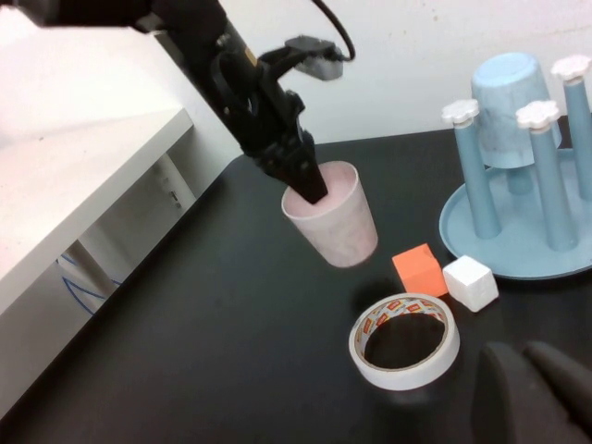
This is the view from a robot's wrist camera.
How far does the white shelf at pixel <83, 185> lie from the point of view of this shot? Measure in meters. Answer in a sentence. Answer: In camera coordinates, the white shelf at pixel <83, 185> has a depth of 0.887 m.
How far does the cup at pixel <335, 220> lie from the point of view of this shot? Measure in meters. Answer in a sentence. Answer: In camera coordinates, the cup at pixel <335, 220> has a depth of 0.492 m.
How far does the stand at pixel <481, 252> lie from the point of view of this shot? Measure in meters. Answer in a sentence. Answer: In camera coordinates, the stand at pixel <481, 252> has a depth of 0.500 m.
How far does the spot at pixel <197, 251> lie from the point of view of this shot? Measure in meters. Answer in a sentence. Answer: In camera coordinates, the spot at pixel <197, 251> has a depth of 0.731 m.
How far does the spot at pixel <154, 389> lie from the point of view of this shot? Measure in meters. Answer in a sentence. Answer: In camera coordinates, the spot at pixel <154, 389> has a depth of 0.553 m.
